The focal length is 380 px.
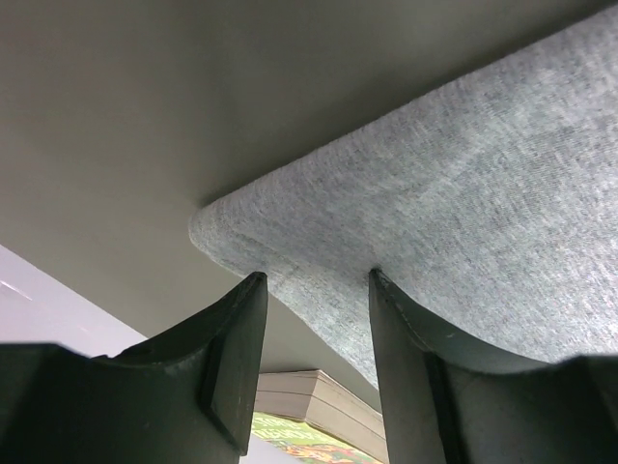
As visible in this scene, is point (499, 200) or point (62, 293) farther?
point (62, 293)

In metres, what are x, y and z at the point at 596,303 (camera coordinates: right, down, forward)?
(0.092, 0.023, 0.121)

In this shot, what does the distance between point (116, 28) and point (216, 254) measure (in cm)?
8.3

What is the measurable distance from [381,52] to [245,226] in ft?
0.246

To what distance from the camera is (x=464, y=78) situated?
0.275 feet

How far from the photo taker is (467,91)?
8.5 cm

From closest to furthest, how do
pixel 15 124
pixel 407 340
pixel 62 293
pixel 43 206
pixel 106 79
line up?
pixel 407 340 < pixel 106 79 < pixel 15 124 < pixel 43 206 < pixel 62 293

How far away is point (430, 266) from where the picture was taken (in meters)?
0.131

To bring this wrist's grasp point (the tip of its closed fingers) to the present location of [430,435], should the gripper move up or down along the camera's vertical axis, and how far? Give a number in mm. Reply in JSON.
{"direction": "down", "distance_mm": 18}

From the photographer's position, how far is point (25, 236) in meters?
0.224

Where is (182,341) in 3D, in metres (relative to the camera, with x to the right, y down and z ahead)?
(-0.029, 0.024, 0.081)

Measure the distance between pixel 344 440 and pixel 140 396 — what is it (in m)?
0.222

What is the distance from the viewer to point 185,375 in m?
0.062

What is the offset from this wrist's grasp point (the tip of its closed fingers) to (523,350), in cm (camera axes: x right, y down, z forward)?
(8.5, 2.9, 0.4)

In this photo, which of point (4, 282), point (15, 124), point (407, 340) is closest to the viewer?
point (407, 340)

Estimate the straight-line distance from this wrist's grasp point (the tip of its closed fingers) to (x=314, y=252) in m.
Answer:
0.014

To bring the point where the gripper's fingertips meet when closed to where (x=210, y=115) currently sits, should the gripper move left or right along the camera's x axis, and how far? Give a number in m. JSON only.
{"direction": "left", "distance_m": 0.032}

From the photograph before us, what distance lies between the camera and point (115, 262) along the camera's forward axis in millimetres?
211

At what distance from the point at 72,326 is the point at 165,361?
0.325 metres

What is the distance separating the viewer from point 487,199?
105 millimetres

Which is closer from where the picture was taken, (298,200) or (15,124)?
(298,200)

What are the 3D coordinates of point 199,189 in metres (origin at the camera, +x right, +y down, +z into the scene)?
(-0.043, -0.016, 0.141)

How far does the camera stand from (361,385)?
0.769 feet

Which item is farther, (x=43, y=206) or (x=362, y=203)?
(x=43, y=206)

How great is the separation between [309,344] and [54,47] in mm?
173

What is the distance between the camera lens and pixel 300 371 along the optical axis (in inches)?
9.79

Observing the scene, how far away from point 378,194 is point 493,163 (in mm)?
32
